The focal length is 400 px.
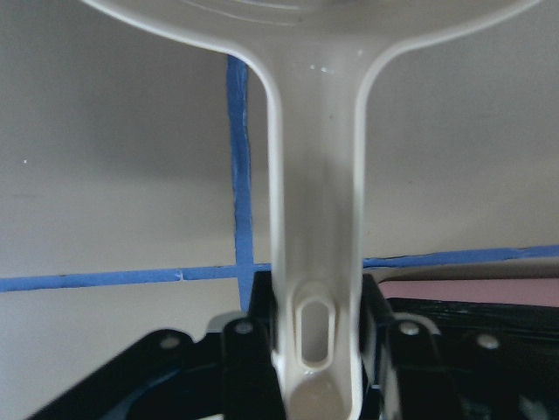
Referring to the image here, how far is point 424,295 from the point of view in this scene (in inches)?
9.72

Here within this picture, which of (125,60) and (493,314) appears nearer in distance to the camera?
(125,60)

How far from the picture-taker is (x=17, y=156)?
200 millimetres

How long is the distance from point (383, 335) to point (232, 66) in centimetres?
14.1

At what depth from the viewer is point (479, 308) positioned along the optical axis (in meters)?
0.236

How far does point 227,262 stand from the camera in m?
0.238

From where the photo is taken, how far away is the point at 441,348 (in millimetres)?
102

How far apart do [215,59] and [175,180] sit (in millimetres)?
65

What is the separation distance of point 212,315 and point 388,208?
0.125 m

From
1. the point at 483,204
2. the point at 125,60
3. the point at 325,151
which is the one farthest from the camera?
the point at 483,204

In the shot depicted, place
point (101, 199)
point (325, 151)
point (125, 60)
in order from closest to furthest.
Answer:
point (325, 151)
point (125, 60)
point (101, 199)

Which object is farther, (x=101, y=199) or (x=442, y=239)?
(x=442, y=239)

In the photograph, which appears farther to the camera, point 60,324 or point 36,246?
point 60,324

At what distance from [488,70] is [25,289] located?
28.0 cm

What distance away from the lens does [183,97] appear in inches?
7.73

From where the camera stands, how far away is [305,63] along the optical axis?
0.139m

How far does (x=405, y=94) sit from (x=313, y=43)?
8.5 centimetres

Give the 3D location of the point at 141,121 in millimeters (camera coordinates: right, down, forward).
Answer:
(-70, -43, 199)

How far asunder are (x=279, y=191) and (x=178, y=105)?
0.272 ft

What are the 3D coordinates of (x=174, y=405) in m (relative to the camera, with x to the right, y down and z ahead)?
(-0.026, 0.047, 0.097)

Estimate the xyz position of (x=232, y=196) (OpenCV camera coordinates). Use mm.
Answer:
(-28, -7, 220)

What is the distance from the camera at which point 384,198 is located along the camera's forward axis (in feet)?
0.753

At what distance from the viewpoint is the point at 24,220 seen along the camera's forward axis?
0.215 metres
